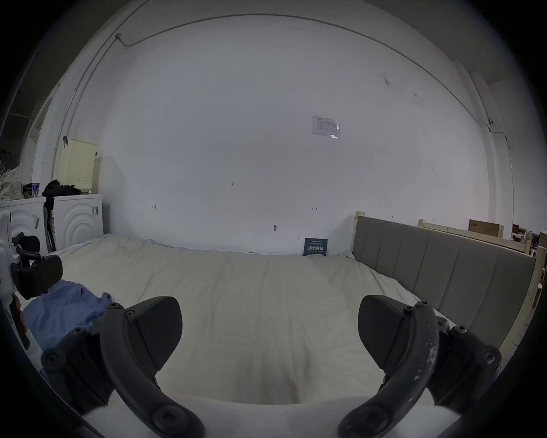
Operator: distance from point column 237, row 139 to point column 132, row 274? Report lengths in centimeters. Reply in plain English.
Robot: The 3D distance between point column 237, row 139 and point column 132, row 274 comes to 105.7 centimeters.
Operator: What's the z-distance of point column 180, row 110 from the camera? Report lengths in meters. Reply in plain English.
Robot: Looking through the camera, point column 180, row 110 is about 1.024 meters away.
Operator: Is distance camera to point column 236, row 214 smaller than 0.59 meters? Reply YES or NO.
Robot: NO
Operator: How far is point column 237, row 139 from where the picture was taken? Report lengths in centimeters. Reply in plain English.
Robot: In camera coordinates, point column 237, row 139 has a depth of 108.5 centimeters.
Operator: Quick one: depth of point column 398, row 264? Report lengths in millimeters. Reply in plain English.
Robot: The distance between the lens and point column 398, row 264 is 607 millimeters.
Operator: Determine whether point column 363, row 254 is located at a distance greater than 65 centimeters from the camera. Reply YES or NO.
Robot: YES
